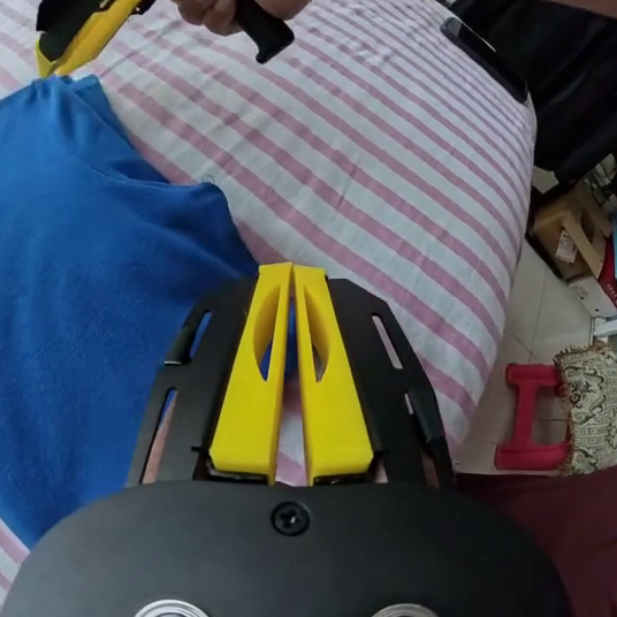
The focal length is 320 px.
Question: What is the distance between the camera and the spot at pixel 106,380? Measure in inches. Roughly is fine. Leave out the unit.
Answer: 7

Question: What's the depth to the spot at pixel 364,358? Measure in inches. Roughly is fine. Leave out the unit.
Answer: 3

Question: Can you measure the spot at pixel 141,396 to the spot at pixel 504,18? Measure in inches. Roughly is fine. Leave out the unit.
Answer: 54

